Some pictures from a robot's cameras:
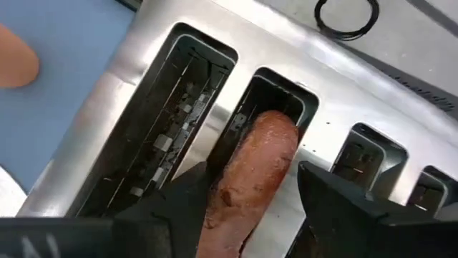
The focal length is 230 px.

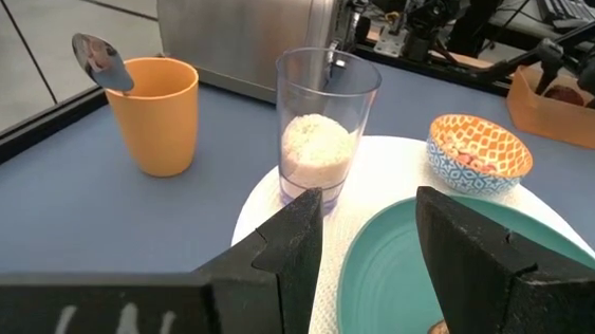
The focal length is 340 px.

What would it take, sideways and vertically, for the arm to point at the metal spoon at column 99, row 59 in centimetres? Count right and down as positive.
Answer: -18.2, -3.1
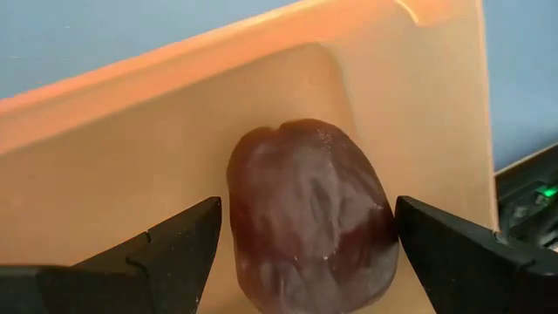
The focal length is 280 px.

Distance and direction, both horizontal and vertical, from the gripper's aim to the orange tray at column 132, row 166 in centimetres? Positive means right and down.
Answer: -8.2, -0.5
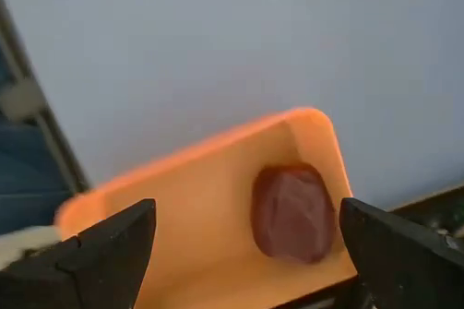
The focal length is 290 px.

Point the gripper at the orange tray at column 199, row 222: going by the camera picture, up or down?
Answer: down
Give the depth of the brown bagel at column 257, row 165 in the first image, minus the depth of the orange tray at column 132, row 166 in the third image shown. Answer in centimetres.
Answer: -2.7
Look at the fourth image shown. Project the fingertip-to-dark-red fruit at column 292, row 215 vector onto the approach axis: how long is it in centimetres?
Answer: 10.7
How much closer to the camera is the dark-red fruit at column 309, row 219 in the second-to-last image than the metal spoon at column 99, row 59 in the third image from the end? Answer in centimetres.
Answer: 15.2
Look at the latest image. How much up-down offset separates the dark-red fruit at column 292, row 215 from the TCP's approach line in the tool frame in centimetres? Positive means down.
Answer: +7.0
